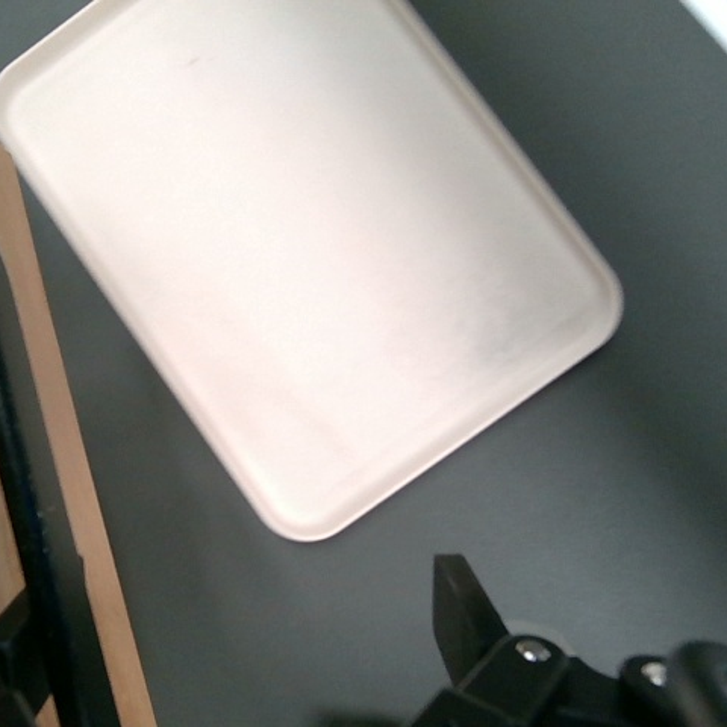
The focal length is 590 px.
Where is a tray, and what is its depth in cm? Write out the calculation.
Location: (333, 253)
Edge pixels: (130, 327), (468, 87)
Size in the image = √((468 − 130)² + (327 − 87)²) = 415 px
Real size ≈ 27.4 cm
Depth = focal length × real size ÷ size in the image = 590 × 27.4 ÷ 415 = 39.0 cm
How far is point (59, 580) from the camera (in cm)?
12.4
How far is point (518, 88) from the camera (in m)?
0.379
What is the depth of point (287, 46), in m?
0.388
